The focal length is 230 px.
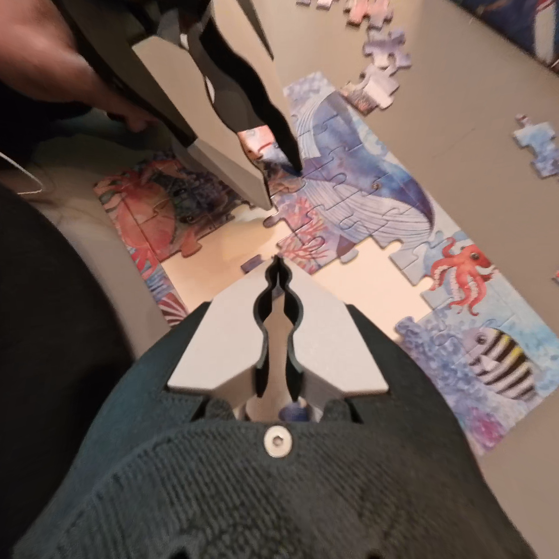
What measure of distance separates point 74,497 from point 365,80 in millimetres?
301

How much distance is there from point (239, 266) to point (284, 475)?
0.137m

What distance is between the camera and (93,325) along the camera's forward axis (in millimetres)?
145

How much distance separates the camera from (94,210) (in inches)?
7.02

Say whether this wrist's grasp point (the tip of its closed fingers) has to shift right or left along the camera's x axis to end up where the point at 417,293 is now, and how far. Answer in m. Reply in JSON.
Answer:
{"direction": "right", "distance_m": 0.099}

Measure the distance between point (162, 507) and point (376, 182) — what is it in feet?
0.698

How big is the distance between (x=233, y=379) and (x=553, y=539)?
0.717ft

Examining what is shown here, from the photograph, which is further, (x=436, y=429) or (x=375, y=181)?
(x=375, y=181)

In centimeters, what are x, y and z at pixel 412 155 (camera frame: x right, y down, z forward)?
(11.1, -10.3, 19.5)

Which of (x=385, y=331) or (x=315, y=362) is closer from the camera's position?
(x=315, y=362)

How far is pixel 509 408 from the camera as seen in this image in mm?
150

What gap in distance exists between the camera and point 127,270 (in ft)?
0.552

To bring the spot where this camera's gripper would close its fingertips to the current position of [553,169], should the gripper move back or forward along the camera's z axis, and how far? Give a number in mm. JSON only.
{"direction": "forward", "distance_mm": 40}

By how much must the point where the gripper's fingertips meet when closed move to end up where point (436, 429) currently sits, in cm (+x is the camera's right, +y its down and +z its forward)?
(3.7, 5.0, -9.7)

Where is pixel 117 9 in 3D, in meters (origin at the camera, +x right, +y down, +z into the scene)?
(-0.068, -0.112, 0.098)

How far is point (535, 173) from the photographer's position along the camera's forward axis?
7.56 inches

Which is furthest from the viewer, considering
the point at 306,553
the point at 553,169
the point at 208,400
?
the point at 553,169

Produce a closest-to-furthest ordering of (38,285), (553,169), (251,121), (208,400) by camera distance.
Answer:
1. (208,400)
2. (38,285)
3. (251,121)
4. (553,169)

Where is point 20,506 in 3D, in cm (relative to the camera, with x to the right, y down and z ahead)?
(-10.8, 9.4, 9.7)

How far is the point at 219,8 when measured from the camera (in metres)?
0.124

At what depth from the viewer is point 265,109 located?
0.154m

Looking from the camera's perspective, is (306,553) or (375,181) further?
(375,181)

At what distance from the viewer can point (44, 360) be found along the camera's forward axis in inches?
4.81

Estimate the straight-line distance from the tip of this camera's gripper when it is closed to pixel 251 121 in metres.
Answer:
0.105

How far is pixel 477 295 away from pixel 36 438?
268mm

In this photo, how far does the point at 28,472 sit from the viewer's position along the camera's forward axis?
0.102m

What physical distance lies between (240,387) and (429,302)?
0.504 ft
